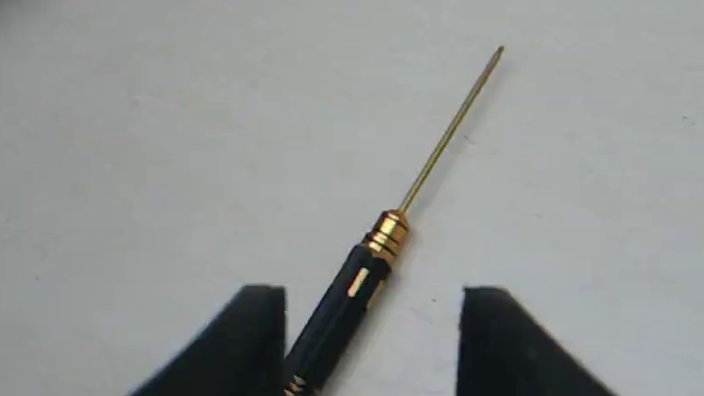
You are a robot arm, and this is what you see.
- What depth does the camera see pixel [144, 51] at? A rough figure will do. Use a full sentence.
- The distance from the camera to pixel [144, 51] is 42 cm.
- need distance pixel [108, 272] to pixel [214, 188]
A rough figure will do. Use a full sentence.
- The distance separating pixel [108, 272] and pixel [214, 188] is roughly 6 cm.
- If I'm looking through this camera, how far away is pixel [259, 148]? A rough figure will do. Use a full sentence.
- Measured from the camera, pixel [259, 148] is 36 cm away.
- Depth of pixel [214, 188] from the viewer? A rough figure will do. Use a full sentence.
- Relative to the camera, pixel [214, 188] sits at a depth of 36 cm.
